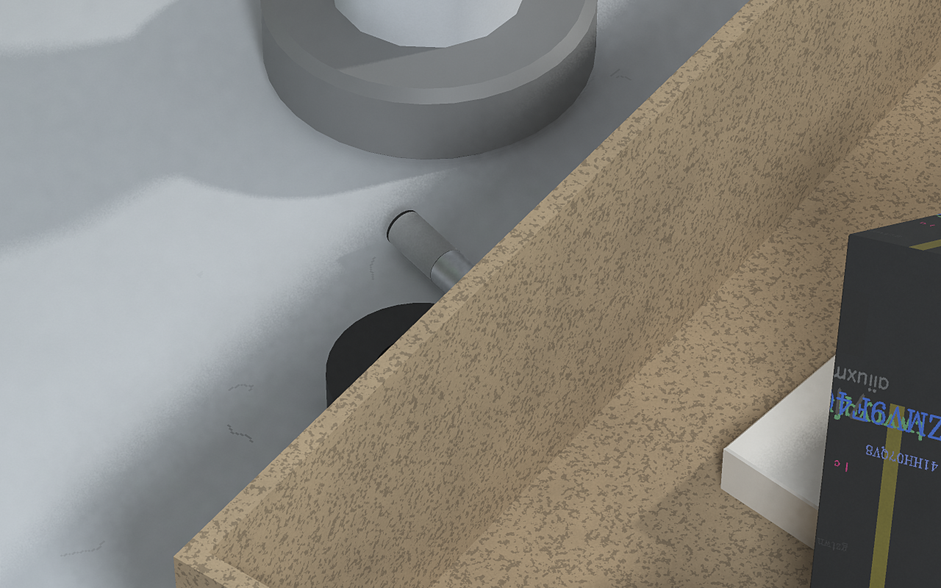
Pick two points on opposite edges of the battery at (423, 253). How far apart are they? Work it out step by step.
Physical size ≈ 1.4 cm
Opposite edges: (414, 264), (440, 235)
Size in pixels = √((440 − 414)² + (264 − 235)²) = 39 px
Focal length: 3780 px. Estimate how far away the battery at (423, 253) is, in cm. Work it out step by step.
Depth = focal length × physical size / size in pixels = 3780 × 1.4 / 39 = 135.7 cm
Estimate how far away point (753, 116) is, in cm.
129.6
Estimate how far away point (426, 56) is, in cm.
137.7
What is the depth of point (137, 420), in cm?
129.7
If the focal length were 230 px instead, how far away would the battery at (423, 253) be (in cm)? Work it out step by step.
Depth = focal length × physical size / size in pixels = 230 × 1.4 / 39 = 8.3 cm
